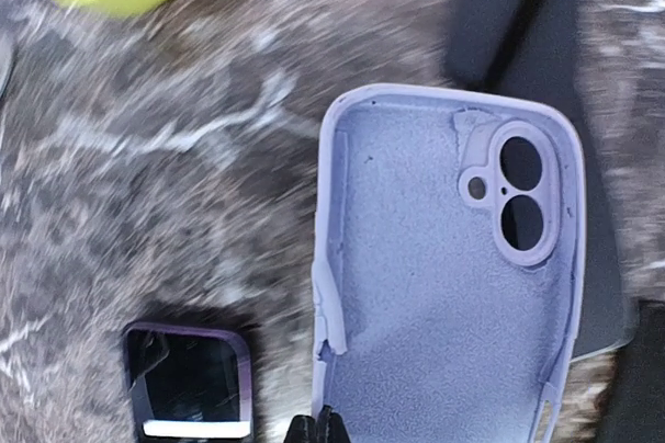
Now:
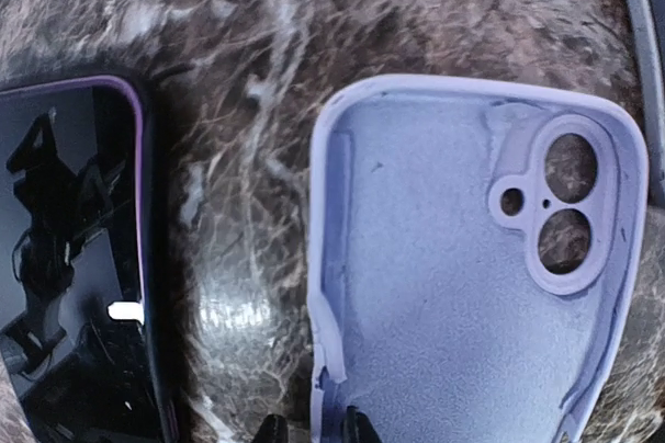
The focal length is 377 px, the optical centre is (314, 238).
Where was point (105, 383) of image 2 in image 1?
out of view
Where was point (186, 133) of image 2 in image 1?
[261, 357]
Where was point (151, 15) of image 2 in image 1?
[235, 295]
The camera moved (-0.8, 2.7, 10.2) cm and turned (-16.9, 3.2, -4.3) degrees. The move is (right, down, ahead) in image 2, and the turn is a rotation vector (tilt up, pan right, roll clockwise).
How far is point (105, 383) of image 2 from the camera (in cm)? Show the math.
Same point in image 1: out of view, so can't triangulate
Depth by eye ≈ 9.3 cm
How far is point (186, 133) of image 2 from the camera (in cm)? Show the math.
Same point in image 1: (261, 357)
Lens distortion: too large to triangulate
Depth by eye ≈ 8.4 cm
